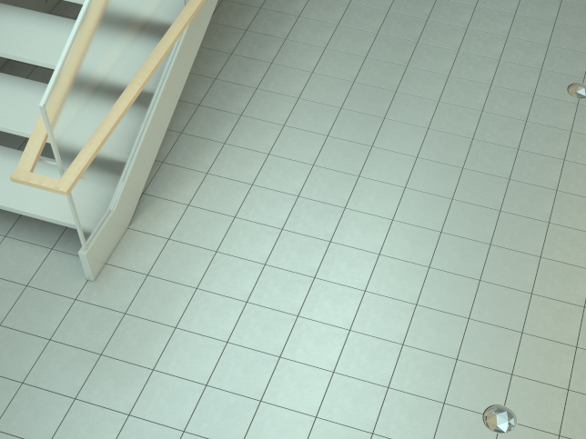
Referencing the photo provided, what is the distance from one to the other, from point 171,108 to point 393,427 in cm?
264

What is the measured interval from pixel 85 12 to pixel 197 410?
6.70 ft

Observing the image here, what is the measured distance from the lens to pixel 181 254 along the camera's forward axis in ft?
16.4

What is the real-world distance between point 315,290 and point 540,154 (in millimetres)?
2027

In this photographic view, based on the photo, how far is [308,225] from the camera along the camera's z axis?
519 centimetres

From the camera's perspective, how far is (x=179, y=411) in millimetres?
4133

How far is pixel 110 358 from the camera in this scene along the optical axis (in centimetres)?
439

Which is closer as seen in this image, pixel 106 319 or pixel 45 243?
pixel 106 319

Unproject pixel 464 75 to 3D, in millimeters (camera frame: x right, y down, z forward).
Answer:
(1286, -1017, 6366)

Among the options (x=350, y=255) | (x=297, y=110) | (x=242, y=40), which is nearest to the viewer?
(x=350, y=255)

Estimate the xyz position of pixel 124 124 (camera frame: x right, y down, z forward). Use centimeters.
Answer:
(-99, -52, 493)

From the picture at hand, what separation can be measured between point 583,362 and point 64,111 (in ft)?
10.2

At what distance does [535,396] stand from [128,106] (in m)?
2.75

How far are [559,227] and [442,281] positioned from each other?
93cm

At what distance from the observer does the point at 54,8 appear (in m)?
6.90

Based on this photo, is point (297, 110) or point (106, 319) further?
point (297, 110)

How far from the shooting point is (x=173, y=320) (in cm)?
461

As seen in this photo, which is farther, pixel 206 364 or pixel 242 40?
pixel 242 40

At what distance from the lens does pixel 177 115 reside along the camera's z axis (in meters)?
5.97

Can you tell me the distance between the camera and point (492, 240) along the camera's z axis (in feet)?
16.8

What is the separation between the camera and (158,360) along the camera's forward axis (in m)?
4.39

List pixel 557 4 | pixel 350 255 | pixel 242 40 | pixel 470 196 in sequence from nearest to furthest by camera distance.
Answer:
1. pixel 350 255
2. pixel 470 196
3. pixel 242 40
4. pixel 557 4

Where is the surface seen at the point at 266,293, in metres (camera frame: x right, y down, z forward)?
(-0.16, 0.44, 4.77)
